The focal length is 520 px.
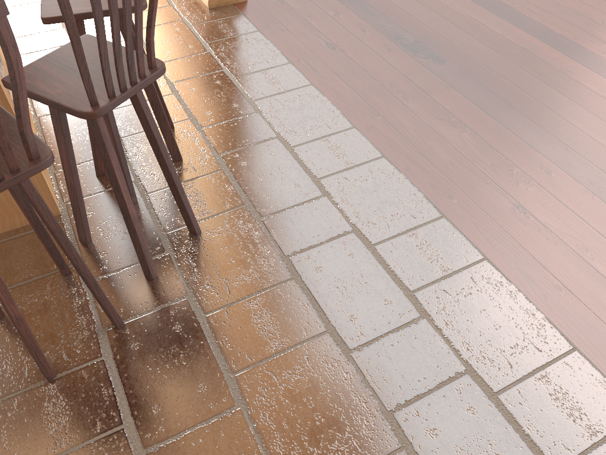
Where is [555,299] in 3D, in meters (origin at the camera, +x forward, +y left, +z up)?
(2.22, -1.07, -0.30)

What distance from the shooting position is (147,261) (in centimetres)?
220

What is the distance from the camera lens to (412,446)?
179 centimetres

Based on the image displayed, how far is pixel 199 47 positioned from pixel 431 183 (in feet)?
6.52

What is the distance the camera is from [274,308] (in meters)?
2.18

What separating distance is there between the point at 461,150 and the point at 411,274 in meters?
0.96

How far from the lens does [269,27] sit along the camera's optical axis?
3889 millimetres

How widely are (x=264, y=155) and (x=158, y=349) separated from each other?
124cm

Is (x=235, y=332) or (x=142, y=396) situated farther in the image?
(x=235, y=332)

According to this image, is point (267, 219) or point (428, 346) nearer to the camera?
point (428, 346)

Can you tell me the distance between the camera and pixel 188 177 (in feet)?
8.97

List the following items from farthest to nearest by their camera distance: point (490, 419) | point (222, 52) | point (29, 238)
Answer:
point (222, 52) → point (29, 238) → point (490, 419)

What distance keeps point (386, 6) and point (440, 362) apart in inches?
123

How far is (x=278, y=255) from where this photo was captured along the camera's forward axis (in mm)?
2373

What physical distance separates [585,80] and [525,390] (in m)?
2.36

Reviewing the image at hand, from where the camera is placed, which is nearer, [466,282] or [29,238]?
[466,282]

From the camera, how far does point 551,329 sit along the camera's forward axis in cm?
211

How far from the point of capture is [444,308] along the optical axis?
2.18 meters

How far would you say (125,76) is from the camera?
1.80 metres

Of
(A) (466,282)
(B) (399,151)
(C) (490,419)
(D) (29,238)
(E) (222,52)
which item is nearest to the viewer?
(C) (490,419)

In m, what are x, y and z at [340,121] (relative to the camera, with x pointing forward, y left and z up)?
(3.08, -0.22, 0.62)

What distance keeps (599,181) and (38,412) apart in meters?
2.78

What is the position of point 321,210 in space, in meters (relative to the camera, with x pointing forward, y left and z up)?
(2.57, -0.09, 0.08)
